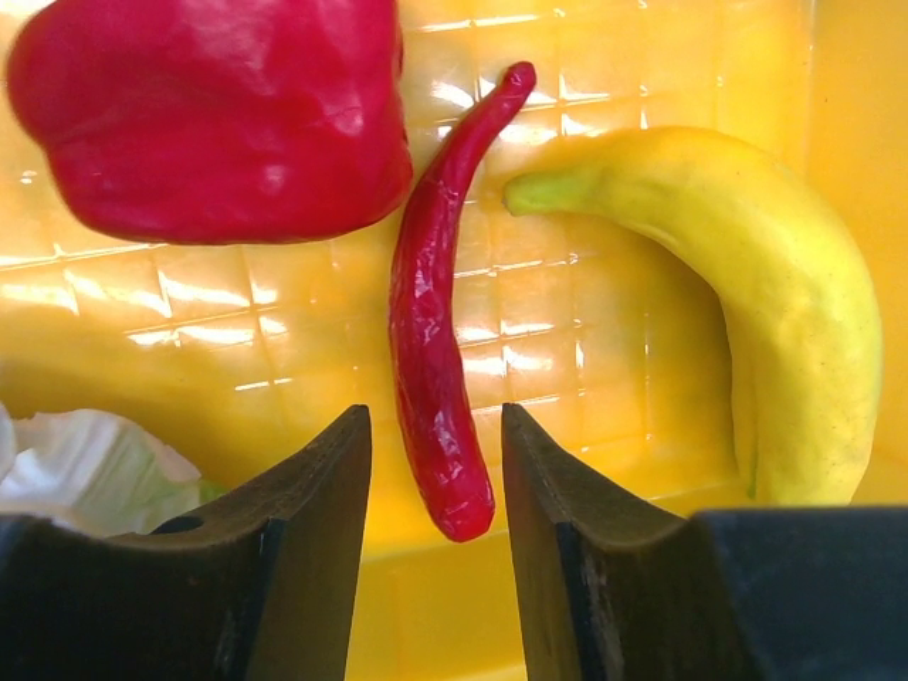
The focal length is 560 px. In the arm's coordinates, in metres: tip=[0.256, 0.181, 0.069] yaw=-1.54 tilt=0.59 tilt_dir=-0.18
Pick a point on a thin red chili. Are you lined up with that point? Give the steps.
Thin red chili: at (433, 356)
Where the gripper would land: (426, 383)
Gap right in the picture ≈ 0.003 m
Gap up in the picture ≈ 0.009 m
Picture right, in the arm's axes = (cos(yaw), sin(yaw)) = (cos(-1.54), sin(-1.54)) = (0.031, -1.000)
Picture up, in the arm's axes = (-sin(yaw), cos(yaw)) = (1.000, 0.031)
Move = gap right × picture right + gap up × picture up = 0.003 × (0.031, -1.000) + 0.009 × (1.000, 0.031) = (0.009, -0.003) m
New position = tip + move = (0.256, 0.181) + (0.009, -0.003) = (0.265, 0.178) m
Length of the move = √(0.009² + (-0.003)²) = 0.009 m
Lined up (within 0.02 m)? 0.009 < 0.02, so yes
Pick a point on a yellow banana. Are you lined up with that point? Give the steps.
Yellow banana: at (773, 284)
Where the gripper would land: (426, 383)
Gap right in the picture ≈ 0.084 m
Gap up in the picture ≈ 0.035 m
Picture right, in the arm's axes = (cos(yaw), sin(yaw)) = (cos(-1.54), sin(-1.54)) = (0.031, -1.000)
Picture up, in the arm's axes = (-sin(yaw), cos(yaw)) = (1.000, 0.031)
Move = gap right × picture right + gap up × picture up = 0.084 × (0.031, -1.000) + 0.035 × (1.000, 0.031) = (0.038, -0.083) m
New position = tip + move = (0.256, 0.181) + (0.038, -0.083) = (0.294, 0.098) m
Length of the move = √(0.038² + (-0.083)²) = 0.091 m
Lined up (within 0.02 m)? 0.091 ≥ 0.02, so no
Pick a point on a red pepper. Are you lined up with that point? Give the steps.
Red pepper: at (214, 115)
Where the gripper would land: (426, 383)
Gap right in the picture ≈ -0.045 m
Gap up in the picture ≈ 0.074 m
Picture right, in the arm's axes = (cos(yaw), sin(yaw)) = (cos(-1.54), sin(-1.54)) = (0.031, -1.000)
Picture up, in the arm's axes = (-sin(yaw), cos(yaw)) = (1.000, 0.031)
Move = gap right × picture right + gap up × picture up = -0.045 × (0.031, -1.000) + 0.074 × (1.000, 0.031) = (0.073, 0.047) m
New position = tip + move = (0.256, 0.181) + (0.073, 0.047) = (0.329, 0.228) m
Length of the move = √(0.073² + 0.047²) = 0.087 m
Lined up (within 0.02 m)? 0.087 ≥ 0.02, so no
